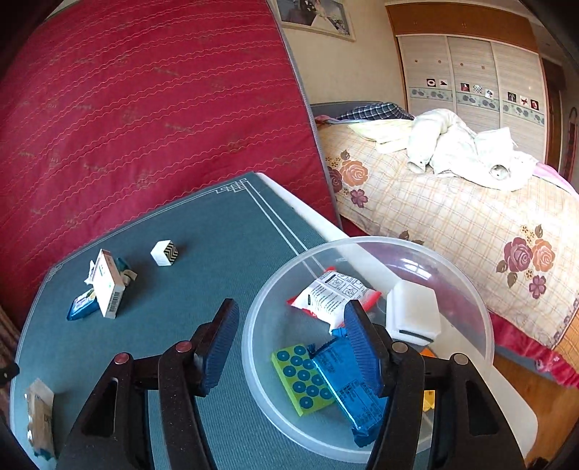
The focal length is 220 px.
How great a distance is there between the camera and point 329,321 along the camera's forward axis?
18.8cm

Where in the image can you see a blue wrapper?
[81,307]

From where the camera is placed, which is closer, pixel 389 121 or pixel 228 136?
pixel 228 136

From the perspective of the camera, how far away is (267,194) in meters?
0.465

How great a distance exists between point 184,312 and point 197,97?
2.228 feet

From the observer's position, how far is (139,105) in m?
0.491

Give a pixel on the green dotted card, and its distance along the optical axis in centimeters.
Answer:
(302, 380), 14.7 centimeters

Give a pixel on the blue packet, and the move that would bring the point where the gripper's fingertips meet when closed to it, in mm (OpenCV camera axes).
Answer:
[349,391], offset (42, 69, 4)

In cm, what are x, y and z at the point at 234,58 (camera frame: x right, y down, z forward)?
(-20.0, -67.4, 57.2)

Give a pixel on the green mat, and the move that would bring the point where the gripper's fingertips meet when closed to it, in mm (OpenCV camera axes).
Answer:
[224,231], offset (-115, -61, 251)

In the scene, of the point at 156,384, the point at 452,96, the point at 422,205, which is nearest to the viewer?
the point at 156,384

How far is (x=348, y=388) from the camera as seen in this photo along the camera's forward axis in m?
0.134

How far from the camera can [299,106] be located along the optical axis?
72.0cm

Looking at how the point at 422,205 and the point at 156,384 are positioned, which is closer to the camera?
the point at 156,384

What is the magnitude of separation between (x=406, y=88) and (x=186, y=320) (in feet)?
12.532

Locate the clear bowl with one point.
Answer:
[470, 289]

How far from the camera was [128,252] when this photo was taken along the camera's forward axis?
1.264ft

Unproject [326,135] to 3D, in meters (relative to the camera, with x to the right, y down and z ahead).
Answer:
(0.190, -0.576, 1.055)

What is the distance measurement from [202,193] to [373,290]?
0.497 metres

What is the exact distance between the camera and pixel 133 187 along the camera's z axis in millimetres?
563

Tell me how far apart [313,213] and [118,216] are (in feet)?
2.038

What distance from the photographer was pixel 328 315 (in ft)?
0.618

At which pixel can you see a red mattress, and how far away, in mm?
[145, 108], 505 mm
